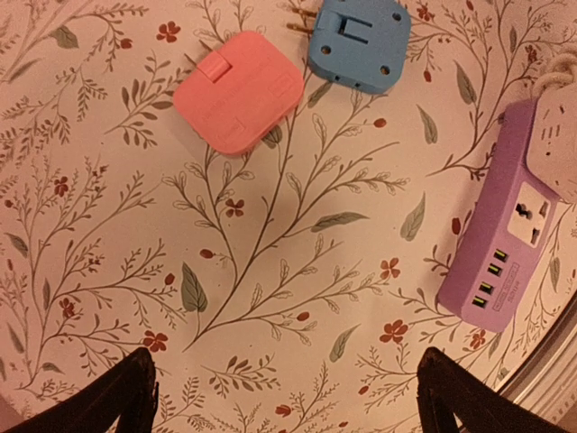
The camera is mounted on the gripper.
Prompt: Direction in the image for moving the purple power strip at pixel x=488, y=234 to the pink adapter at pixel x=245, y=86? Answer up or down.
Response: up

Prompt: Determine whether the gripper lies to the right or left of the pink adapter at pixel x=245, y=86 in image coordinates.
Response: right

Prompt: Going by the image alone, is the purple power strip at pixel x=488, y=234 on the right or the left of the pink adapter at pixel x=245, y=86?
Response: right

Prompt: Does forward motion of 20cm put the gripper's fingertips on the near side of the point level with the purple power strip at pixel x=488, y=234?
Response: no

